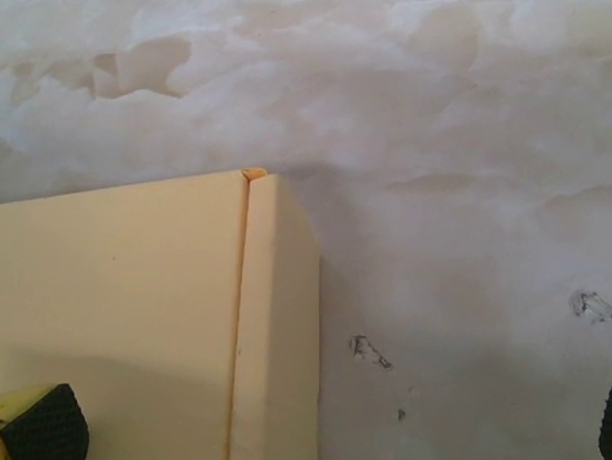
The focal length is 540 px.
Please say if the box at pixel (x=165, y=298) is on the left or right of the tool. The answer is left.
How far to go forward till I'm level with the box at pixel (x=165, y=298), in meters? 0.020 meters from the fingertips.
